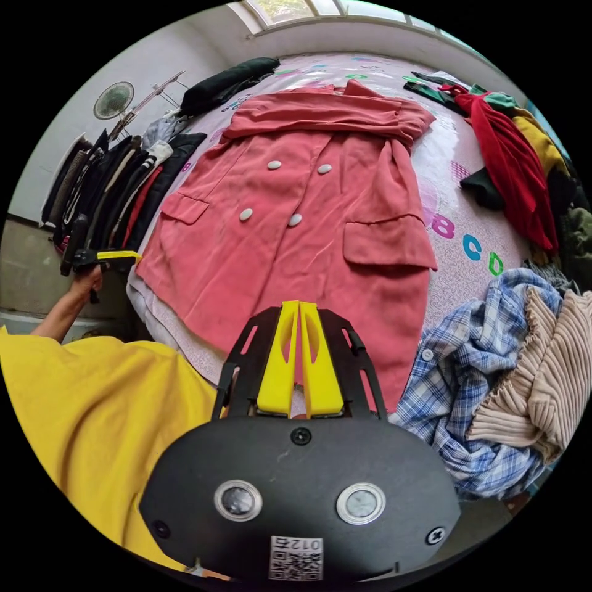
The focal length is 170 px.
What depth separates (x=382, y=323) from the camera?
19.1cm

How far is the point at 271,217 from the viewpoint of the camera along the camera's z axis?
265 millimetres

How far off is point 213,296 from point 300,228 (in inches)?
7.02

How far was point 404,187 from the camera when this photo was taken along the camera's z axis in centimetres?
18.7

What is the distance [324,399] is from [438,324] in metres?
0.213

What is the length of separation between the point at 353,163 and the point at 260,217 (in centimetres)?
19.2

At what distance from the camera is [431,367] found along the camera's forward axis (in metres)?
0.174

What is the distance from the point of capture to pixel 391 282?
0.192 m

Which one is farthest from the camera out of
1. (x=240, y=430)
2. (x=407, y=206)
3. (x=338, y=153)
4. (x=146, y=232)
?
(x=146, y=232)

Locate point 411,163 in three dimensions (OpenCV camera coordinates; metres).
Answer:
(0.216, -0.255, 0.214)

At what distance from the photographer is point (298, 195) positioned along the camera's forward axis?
257 mm

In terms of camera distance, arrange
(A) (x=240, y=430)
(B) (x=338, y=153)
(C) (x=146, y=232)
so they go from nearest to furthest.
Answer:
(A) (x=240, y=430) → (B) (x=338, y=153) → (C) (x=146, y=232)

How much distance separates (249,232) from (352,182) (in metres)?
0.193

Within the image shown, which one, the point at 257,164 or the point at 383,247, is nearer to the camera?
the point at 383,247

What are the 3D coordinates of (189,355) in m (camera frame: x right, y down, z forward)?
(-0.210, 0.107, 0.296)

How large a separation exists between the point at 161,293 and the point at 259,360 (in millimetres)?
407

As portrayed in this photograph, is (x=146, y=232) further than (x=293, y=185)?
Yes

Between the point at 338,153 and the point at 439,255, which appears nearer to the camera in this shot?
the point at 439,255

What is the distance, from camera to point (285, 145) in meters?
0.272

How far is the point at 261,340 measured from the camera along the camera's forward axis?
0.280ft

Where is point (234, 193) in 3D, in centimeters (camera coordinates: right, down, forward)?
(-12.3, -21.9, 30.3)

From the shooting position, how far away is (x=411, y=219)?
0.180 m

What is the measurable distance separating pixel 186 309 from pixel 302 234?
252 millimetres
